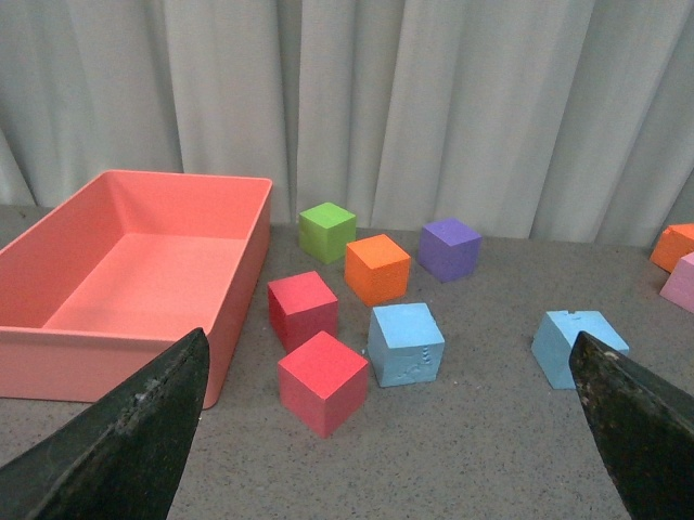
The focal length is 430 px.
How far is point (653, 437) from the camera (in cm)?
7.6
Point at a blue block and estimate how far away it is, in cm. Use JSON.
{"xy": [406, 343], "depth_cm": 41.7}
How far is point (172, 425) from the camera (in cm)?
8.2
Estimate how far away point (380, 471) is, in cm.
36.8
